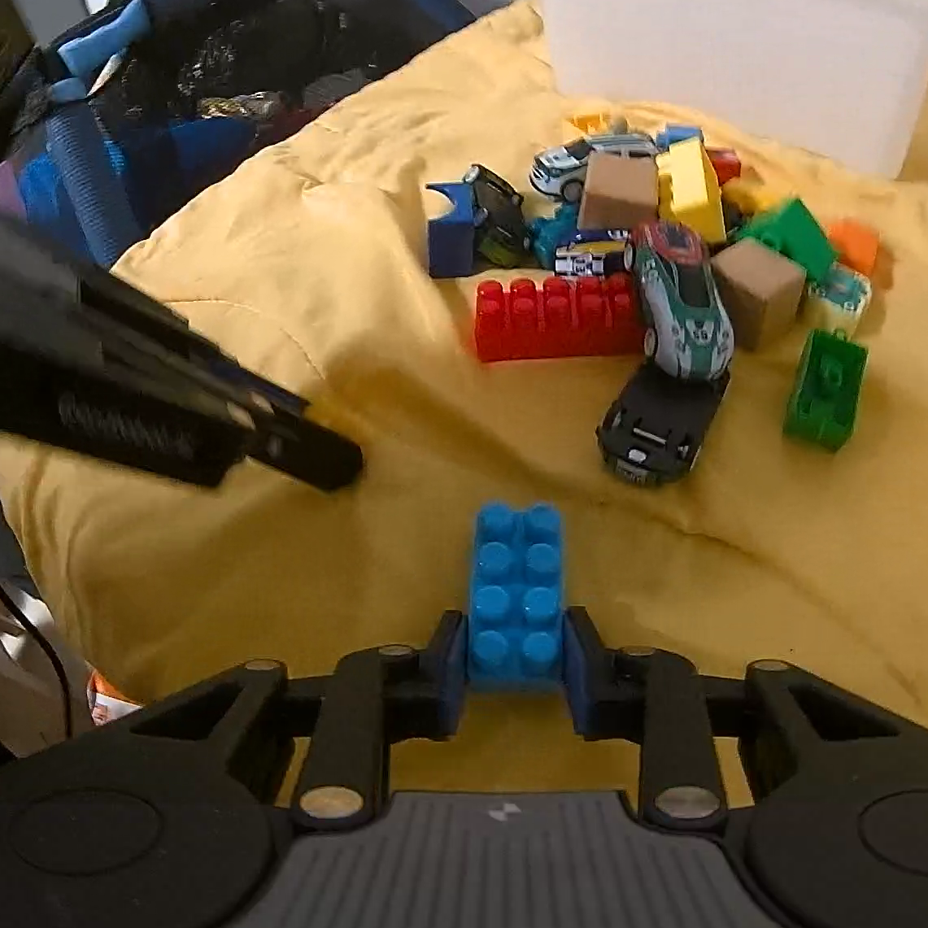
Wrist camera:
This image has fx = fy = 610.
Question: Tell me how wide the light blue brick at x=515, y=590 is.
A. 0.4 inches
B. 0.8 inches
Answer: B

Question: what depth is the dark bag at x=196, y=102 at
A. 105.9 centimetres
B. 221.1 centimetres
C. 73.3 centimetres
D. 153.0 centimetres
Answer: C

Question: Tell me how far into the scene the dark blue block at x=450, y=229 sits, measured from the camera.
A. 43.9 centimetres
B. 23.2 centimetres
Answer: B

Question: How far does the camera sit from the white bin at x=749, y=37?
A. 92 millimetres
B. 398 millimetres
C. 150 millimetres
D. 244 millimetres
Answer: D

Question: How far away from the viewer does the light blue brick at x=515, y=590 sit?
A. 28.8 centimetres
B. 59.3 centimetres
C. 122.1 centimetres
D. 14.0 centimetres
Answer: D

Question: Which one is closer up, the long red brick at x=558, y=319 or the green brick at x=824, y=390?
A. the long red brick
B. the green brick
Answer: B

